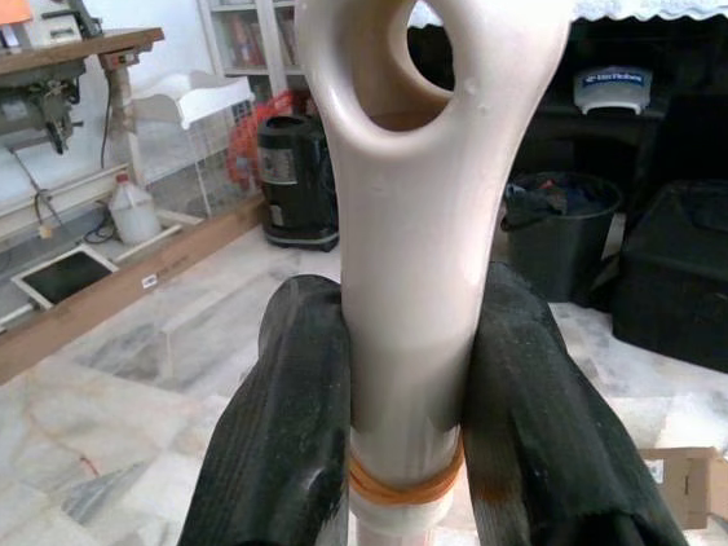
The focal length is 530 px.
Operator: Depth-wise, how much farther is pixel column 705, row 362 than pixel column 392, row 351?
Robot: about 40.1in
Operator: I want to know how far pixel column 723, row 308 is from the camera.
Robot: about 40.1in
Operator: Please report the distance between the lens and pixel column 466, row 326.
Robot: about 3.1in
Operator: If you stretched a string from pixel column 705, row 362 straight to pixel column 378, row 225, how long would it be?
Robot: about 49.7in
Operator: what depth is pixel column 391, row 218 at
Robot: about 2.6in
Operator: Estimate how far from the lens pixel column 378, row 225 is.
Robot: about 2.7in
